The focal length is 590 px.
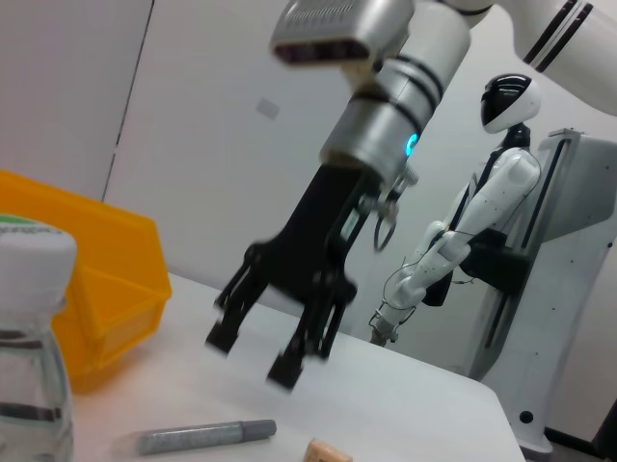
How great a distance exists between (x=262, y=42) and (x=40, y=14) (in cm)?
29.2

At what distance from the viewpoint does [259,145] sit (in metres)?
0.812

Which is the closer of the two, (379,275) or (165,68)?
(165,68)

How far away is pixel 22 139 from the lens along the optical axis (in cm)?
63.7

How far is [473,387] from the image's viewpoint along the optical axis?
29.22 inches

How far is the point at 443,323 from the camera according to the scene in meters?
2.535

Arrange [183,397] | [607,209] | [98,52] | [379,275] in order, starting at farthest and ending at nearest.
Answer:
[379,275], [607,209], [98,52], [183,397]

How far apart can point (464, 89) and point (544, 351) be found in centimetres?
113.8

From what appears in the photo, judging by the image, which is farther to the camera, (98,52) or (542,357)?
(542,357)

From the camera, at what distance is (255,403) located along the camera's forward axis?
0.513m

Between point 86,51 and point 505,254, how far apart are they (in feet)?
5.007

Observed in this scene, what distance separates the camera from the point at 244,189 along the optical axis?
2.695ft

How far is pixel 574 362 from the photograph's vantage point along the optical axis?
2609 millimetres

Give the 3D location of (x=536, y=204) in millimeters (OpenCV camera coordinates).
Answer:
(745, -94, 1881)

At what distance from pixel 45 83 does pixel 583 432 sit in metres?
2.737

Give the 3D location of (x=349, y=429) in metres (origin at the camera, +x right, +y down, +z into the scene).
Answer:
(0.042, 0.173, 0.518)

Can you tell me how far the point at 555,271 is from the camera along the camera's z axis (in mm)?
1865

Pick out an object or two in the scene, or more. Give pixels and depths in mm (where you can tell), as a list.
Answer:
- glue (203, 436): 417 mm
- eraser (327, 450)
